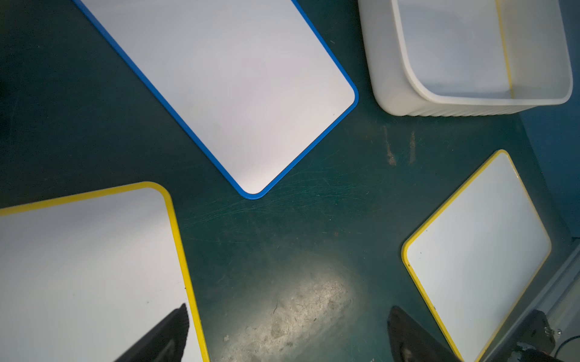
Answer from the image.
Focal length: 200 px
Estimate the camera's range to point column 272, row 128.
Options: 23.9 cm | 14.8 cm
23.9 cm
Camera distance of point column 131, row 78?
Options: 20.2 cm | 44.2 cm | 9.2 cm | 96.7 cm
20.2 cm
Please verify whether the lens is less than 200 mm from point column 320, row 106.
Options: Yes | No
No
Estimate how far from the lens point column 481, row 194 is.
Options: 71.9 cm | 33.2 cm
33.2 cm
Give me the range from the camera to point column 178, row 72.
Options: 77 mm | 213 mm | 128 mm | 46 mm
213 mm
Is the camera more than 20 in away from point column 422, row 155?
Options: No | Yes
No
